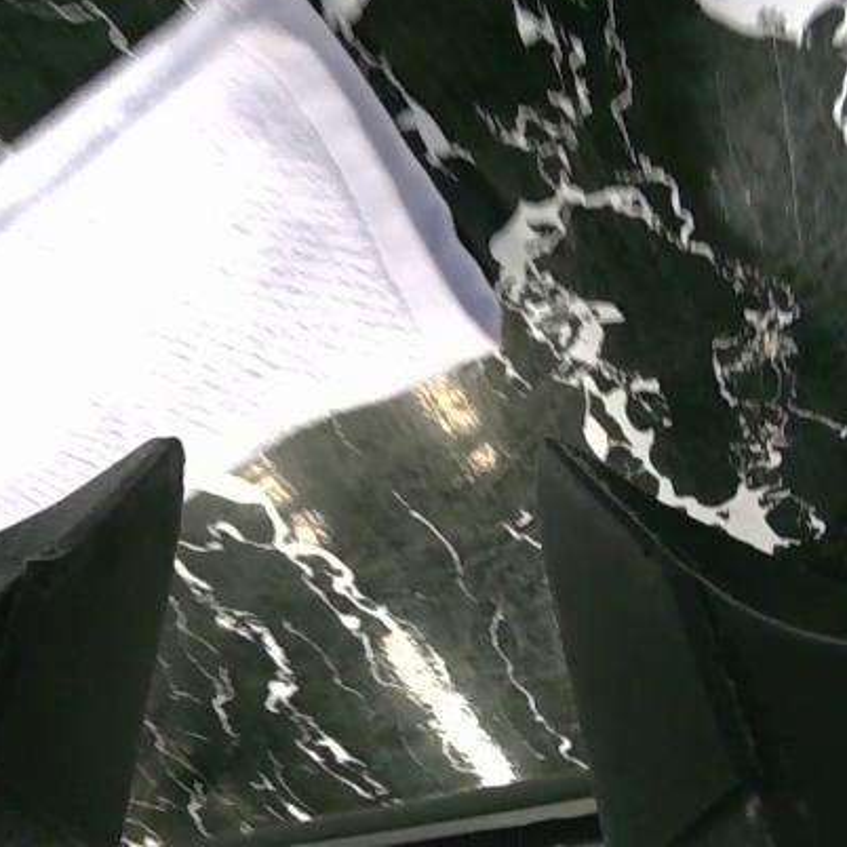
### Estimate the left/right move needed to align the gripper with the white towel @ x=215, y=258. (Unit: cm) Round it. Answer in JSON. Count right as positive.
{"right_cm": -4}

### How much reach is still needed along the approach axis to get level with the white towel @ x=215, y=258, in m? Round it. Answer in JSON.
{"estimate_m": 0.10}

